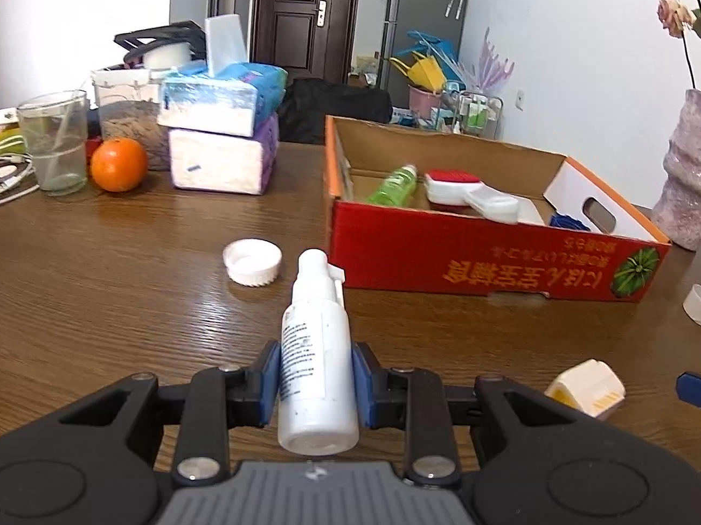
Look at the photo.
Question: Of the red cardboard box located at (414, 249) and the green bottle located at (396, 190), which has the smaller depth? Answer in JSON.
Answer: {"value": "red cardboard box"}

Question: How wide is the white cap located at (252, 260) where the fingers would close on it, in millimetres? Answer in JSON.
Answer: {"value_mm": 42}

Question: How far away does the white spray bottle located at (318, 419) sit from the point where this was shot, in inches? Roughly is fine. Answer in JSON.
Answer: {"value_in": 5}

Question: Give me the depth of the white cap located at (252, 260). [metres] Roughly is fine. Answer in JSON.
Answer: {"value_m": 0.29}

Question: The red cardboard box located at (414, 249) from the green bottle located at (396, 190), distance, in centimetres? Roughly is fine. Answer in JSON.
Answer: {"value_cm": 12}

